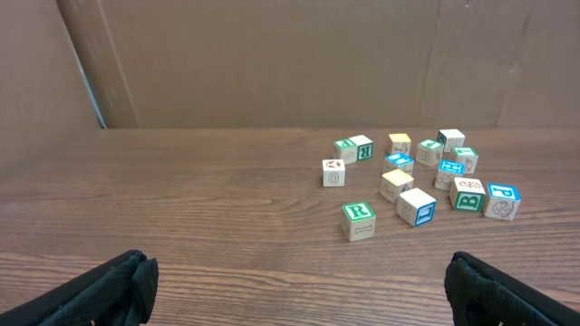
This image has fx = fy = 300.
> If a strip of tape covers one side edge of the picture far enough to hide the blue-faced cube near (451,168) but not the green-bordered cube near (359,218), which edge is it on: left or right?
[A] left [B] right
B
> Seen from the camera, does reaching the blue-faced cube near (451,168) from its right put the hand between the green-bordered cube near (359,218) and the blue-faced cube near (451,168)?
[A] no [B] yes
A
